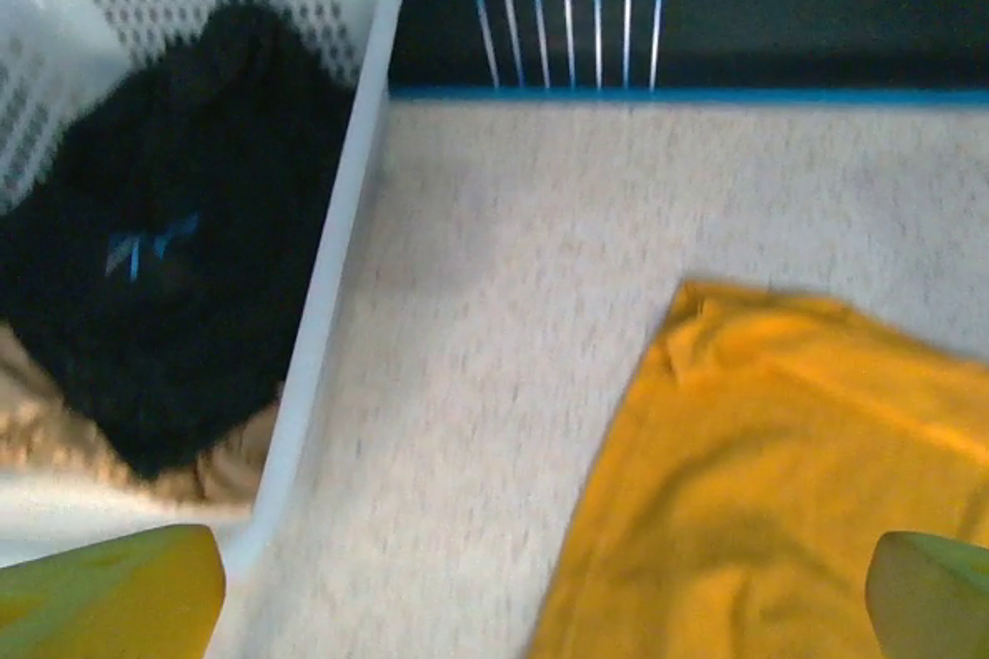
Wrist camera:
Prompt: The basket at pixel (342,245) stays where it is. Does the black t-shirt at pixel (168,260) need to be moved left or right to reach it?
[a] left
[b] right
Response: b

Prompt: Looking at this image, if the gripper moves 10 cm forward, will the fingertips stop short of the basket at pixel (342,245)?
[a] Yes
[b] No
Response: a

